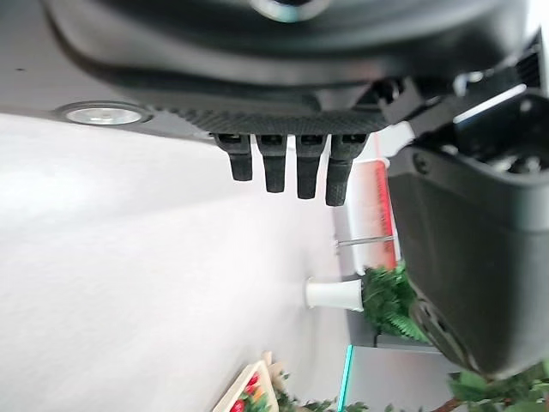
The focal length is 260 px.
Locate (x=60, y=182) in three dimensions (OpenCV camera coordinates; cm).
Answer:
(-51.8, -7.1, 58.8)

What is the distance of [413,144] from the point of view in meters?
0.068

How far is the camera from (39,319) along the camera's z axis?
20.78 inches

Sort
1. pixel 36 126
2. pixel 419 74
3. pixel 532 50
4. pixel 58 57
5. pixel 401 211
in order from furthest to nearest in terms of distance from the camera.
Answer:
pixel 36 126 > pixel 58 57 > pixel 532 50 > pixel 401 211 > pixel 419 74

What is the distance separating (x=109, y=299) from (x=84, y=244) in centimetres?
15.6

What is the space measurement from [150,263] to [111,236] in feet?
0.476

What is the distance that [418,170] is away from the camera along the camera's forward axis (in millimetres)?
68

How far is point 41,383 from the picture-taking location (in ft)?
1.692

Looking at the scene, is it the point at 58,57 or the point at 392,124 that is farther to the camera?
the point at 58,57

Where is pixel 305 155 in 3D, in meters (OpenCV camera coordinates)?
(0.010, -0.030, 0.135)

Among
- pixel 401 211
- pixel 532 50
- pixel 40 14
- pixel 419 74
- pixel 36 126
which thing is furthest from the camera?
pixel 36 126

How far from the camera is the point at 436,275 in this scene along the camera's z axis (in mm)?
78

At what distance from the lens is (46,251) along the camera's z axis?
552 mm

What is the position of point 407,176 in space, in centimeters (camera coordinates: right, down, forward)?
(3.3, -1.0, 7.1)

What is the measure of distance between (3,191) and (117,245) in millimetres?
263

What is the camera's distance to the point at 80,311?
1.978 feet

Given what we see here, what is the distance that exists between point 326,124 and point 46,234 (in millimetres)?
720

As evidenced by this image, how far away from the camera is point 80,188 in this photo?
62.8 cm

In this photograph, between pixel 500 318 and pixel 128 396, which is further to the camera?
pixel 128 396

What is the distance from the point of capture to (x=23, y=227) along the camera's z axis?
1.698ft

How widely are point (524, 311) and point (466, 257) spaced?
0.057ft

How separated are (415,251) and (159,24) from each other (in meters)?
0.084

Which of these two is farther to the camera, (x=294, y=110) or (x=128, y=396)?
(x=128, y=396)
